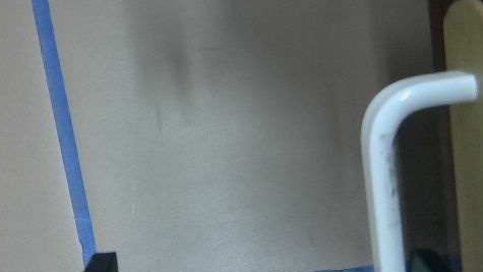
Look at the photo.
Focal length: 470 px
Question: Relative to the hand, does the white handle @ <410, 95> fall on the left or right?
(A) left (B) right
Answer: B

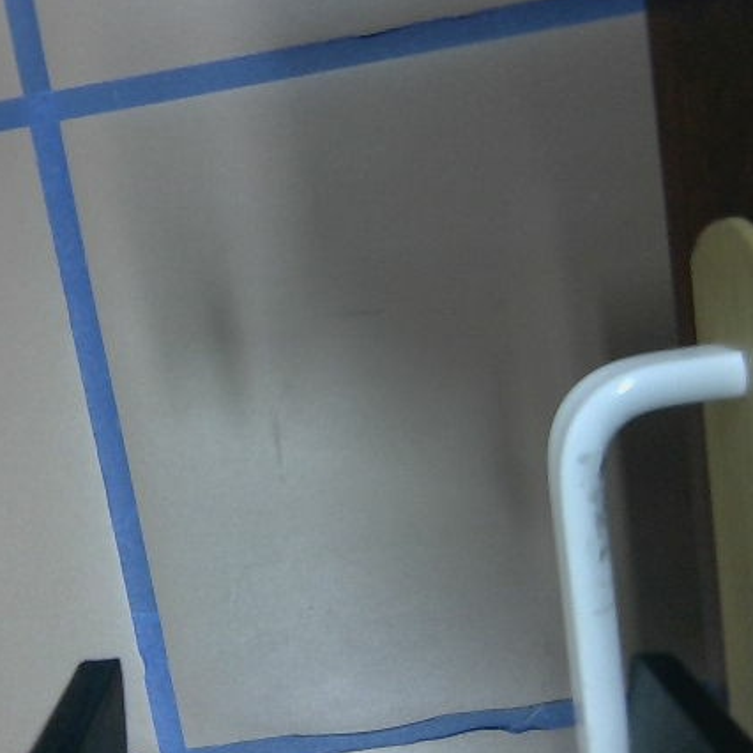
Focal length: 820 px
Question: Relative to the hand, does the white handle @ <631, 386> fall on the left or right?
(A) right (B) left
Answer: A

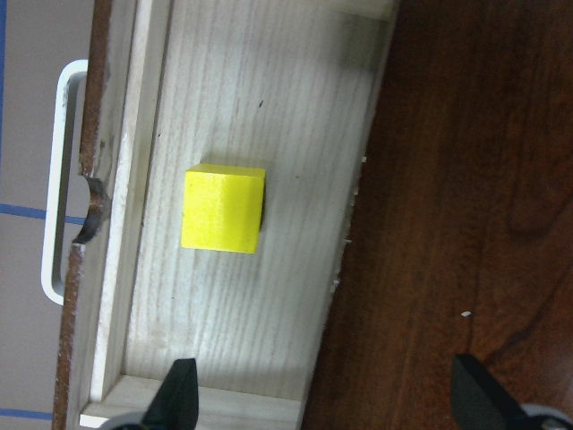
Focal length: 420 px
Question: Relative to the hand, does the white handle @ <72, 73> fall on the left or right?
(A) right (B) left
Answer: B

